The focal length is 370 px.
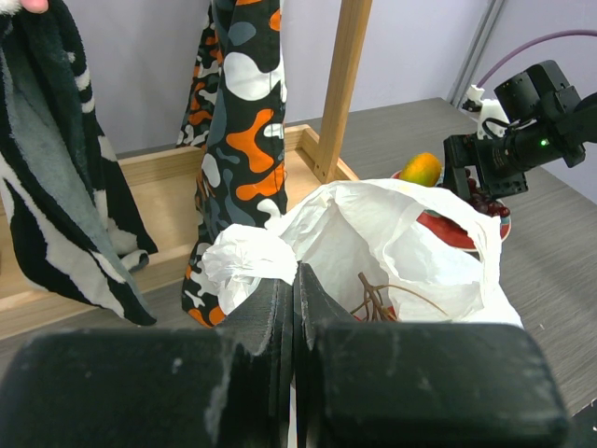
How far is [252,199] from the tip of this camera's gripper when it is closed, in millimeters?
165

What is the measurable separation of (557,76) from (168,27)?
22.32 inches

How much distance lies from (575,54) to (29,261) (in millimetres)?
986

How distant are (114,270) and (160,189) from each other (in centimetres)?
33.4

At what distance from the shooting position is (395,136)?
82.6 cm

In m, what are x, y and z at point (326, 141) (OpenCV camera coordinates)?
(0.045, -0.144, 0.622)

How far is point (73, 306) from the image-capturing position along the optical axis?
43.6 cm

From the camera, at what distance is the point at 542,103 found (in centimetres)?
43.8

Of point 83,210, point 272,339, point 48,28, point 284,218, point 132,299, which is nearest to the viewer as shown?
point 272,339

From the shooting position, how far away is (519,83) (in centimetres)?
46.1

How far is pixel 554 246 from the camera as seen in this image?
2.045 ft

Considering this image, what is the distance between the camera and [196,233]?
56.1cm

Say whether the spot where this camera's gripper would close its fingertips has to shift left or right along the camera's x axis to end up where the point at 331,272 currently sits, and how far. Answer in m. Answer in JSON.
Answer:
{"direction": "right", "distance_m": 0.040}

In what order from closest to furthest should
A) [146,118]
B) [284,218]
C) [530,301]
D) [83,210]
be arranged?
[83,210] < [284,218] < [530,301] < [146,118]

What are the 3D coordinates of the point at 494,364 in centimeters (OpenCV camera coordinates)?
(1.7, 1.2, 3.2)

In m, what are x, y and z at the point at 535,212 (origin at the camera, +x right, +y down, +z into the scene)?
(0.446, -0.026, 0.684)

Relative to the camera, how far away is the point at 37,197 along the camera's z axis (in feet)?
0.78

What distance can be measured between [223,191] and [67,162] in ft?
0.37

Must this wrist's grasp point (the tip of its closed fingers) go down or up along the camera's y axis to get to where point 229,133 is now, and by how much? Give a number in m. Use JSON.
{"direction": "up", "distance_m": 0.087}

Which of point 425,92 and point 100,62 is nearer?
point 100,62

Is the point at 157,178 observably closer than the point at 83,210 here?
No

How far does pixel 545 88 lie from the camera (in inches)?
17.53

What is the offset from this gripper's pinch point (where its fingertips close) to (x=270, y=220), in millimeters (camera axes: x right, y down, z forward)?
(-22, -23, 177)

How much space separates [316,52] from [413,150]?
0.29 m

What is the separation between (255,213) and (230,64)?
0.12 meters

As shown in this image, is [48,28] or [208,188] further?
[208,188]

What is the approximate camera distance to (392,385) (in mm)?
31
